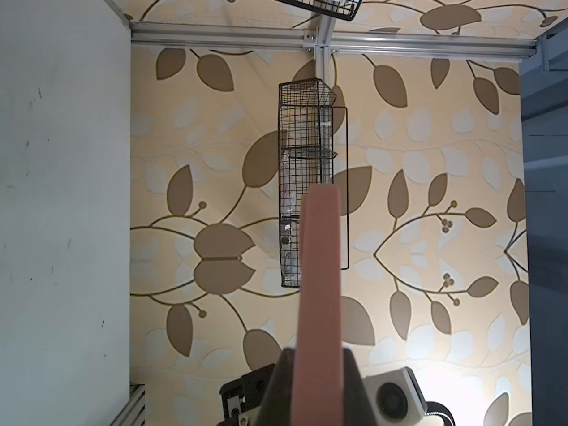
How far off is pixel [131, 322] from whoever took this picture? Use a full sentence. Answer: Relative to the camera, pixel [131, 322] sits at a depth of 719 millimeters.
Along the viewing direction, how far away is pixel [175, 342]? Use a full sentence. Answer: Seen from the camera, pixel [175, 342] lies at a depth of 721 millimeters.
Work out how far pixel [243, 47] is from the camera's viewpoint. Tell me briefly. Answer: From the lens, pixel [243, 47] is about 698 millimeters away.
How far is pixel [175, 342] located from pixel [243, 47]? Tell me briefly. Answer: Between pixel [175, 342] and pixel [243, 47], the distance is 652 millimeters.
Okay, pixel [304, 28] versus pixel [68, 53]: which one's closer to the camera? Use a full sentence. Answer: In this photo, of pixel [304, 28] and pixel [68, 53], the one closer to the camera is pixel [68, 53].
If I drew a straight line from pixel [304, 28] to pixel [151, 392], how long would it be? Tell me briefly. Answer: Pixel [304, 28] and pixel [151, 392] are 833 millimeters apart.
